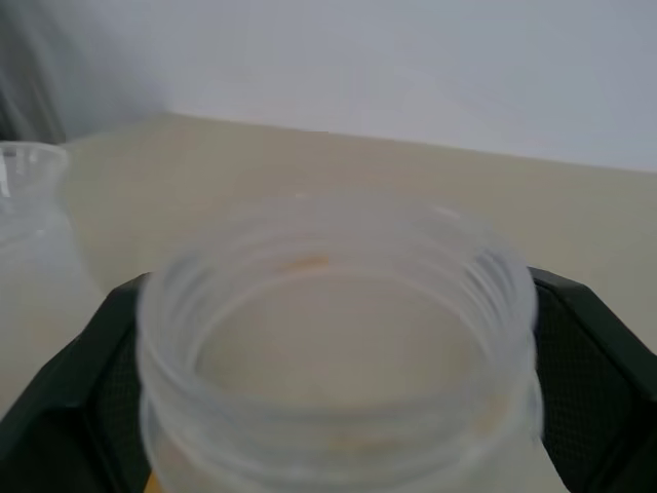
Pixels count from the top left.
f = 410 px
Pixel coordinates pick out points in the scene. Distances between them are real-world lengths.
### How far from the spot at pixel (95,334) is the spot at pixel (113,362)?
7 mm.

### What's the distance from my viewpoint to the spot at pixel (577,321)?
69 mm.

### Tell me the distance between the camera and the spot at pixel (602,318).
69 mm.

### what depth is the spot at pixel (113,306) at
72 mm.

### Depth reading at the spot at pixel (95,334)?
66 mm.

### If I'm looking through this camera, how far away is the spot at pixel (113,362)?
62 mm.

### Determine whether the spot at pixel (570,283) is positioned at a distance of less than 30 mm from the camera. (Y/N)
N.

